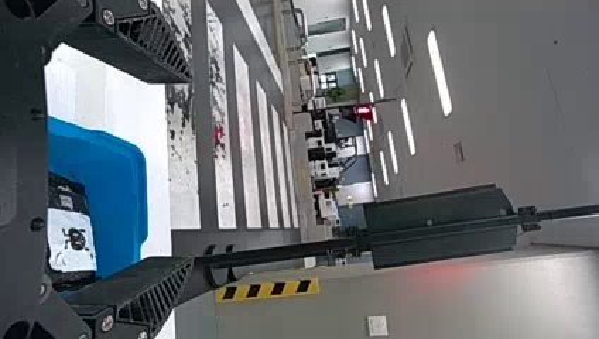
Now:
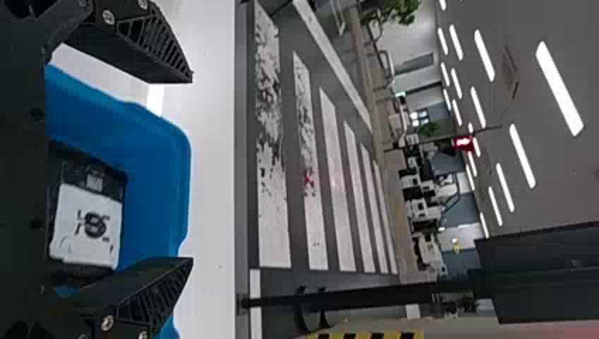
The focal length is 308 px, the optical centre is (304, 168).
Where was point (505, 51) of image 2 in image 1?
[405, 31]
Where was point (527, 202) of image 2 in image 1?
[408, 166]
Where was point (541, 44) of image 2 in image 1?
[432, 32]
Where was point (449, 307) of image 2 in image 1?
[340, 253]
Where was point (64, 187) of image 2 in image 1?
[49, 210]
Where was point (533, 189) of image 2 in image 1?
[413, 156]
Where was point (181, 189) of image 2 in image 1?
[140, 199]
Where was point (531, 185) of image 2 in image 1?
[412, 153]
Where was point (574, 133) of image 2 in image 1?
[445, 113]
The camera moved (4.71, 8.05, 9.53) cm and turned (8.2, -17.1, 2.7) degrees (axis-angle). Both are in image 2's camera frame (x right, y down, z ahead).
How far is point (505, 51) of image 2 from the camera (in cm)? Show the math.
Match in image 1: (405, 31)
Lens distortion: small
Corrected for the turn = (405, 31) rotated by (-8.2, 17.1, -2.7) degrees = (505, 58)
Disparity in y = 58 − 51 = 7 px, too small to triangulate
Depth by eye ≈ 517.3 cm
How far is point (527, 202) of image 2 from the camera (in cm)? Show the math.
Match in image 1: (408, 166)
Lens distortion: small
Corrected for the turn = (408, 166) rotated by (-8.2, 17.1, -2.7) degrees = (528, 206)
Disparity in y = 206 − 202 = 4 px, too small to triangulate
Depth by eye ≈ 594.4 cm
